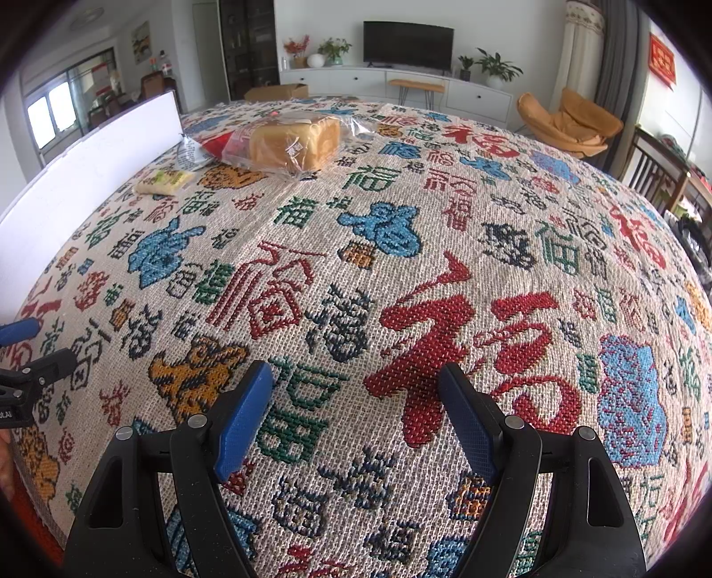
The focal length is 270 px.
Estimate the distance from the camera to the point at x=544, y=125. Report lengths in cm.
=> 112.0 centimetres
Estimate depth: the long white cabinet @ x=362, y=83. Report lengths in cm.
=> 211.5 centimetres
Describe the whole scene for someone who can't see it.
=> A wide-angle view looks across a surface covered with a woven cloth full of colourful Chinese characters and figures, with the open jaws of a gripper in front. Towards the far side lies some bread in a clear plastic wrapper. Behind it is a living room with a television, a white cabinet, potted plants and a tan chair.
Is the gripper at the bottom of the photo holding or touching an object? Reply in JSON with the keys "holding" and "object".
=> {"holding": false, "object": null}
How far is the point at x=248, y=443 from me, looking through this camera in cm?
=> 7.9 centimetres
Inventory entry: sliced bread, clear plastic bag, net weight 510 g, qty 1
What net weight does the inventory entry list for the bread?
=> The entry lists a net weight of 510 g.
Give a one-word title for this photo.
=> Tablecloth
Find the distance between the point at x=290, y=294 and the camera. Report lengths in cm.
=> 14.7 centimetres
